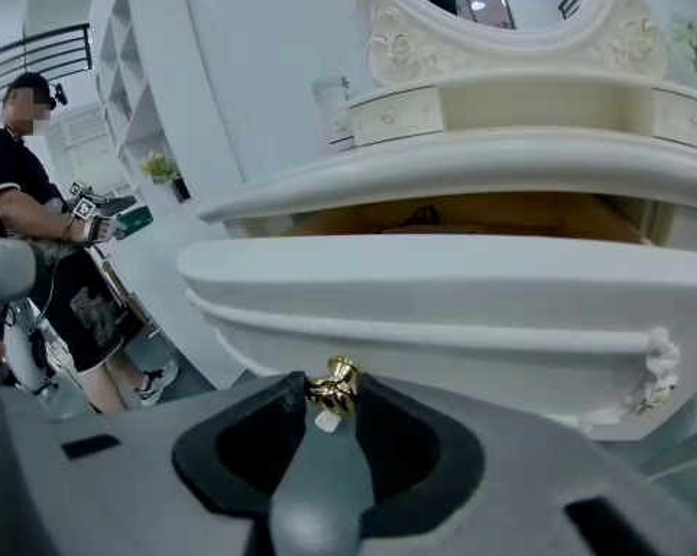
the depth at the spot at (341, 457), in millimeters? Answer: ~556mm
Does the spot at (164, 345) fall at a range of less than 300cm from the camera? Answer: yes
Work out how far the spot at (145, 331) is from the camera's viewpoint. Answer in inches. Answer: ~52.7in
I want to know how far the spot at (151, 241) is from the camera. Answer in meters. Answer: ~0.539m
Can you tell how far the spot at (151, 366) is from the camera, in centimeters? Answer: ~102.0cm
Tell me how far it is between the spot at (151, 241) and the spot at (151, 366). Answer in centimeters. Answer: ~103.9cm
